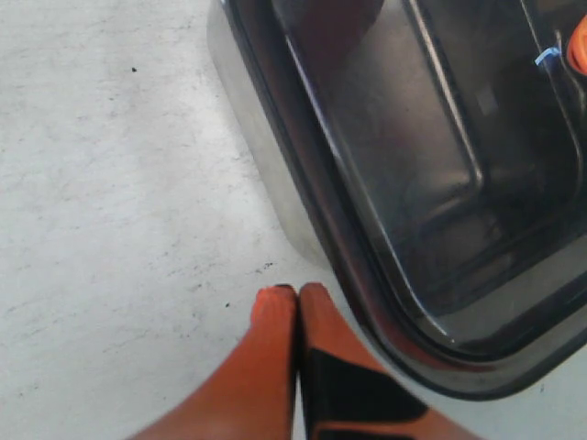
**Question:** I need to know which of the surface at (492,402) and the surface at (98,273) is farther from the camera.
**Answer:** The surface at (492,402).

**Question:** Any idea how far the surface at (98,273) is from the surface at (492,402)?
**Answer:** 184 mm.

**Question:** Which is the more faraway one, the surface at (323,279) or the surface at (94,167)?
**Answer:** The surface at (323,279).

**Question:** Give the 3D distance separating the surface at (81,48) and the surface at (323,279).
**Answer:** 126 mm.

**Question:** I want to know how far the surface at (20,256) is from the camera.
**Answer:** 149 mm.

**Question:** Please tell me the depth of the surface at (81,48) as seen from the camera.
**Answer:** 163 mm.

